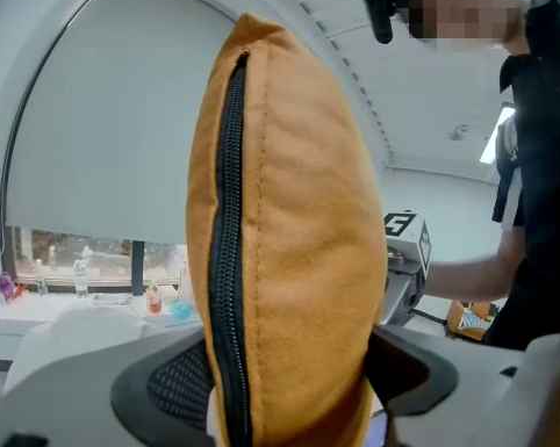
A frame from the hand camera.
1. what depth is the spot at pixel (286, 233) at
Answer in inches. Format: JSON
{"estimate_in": 2.7}
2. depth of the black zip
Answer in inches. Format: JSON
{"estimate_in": 2.4}
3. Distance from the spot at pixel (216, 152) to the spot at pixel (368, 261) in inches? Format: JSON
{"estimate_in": 3.4}
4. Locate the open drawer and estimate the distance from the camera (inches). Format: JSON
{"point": null, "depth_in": null}
